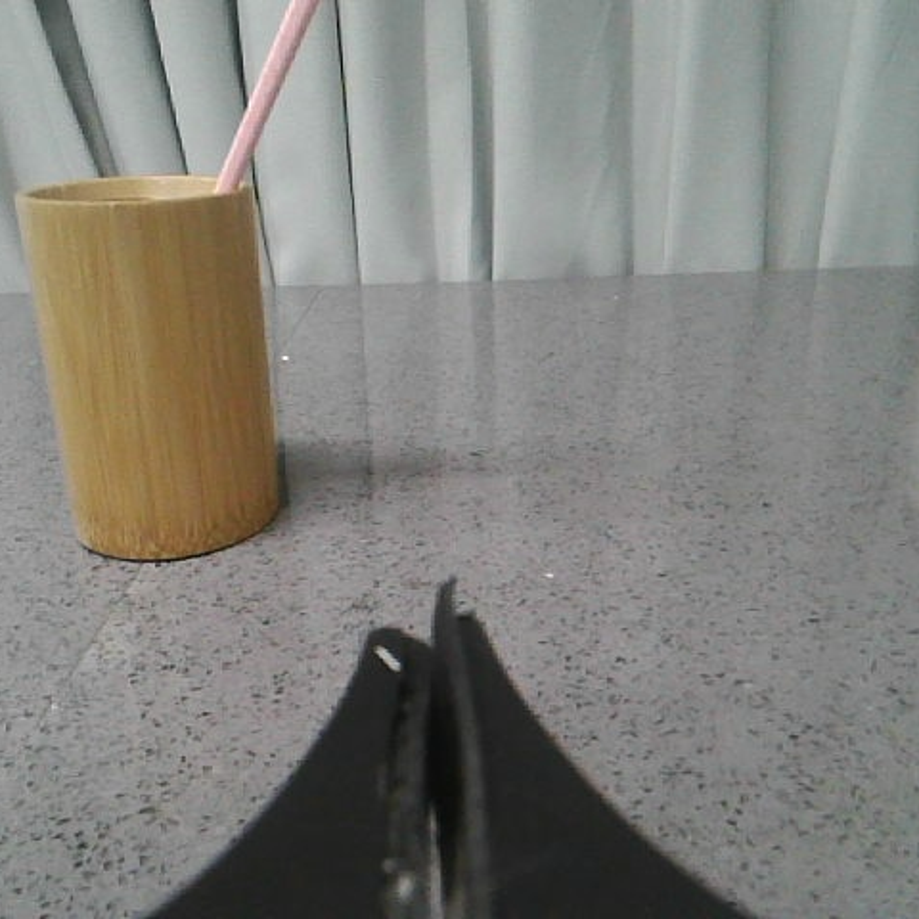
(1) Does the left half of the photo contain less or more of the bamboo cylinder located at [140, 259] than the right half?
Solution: More
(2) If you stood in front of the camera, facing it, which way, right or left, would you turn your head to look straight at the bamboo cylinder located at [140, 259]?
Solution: Right
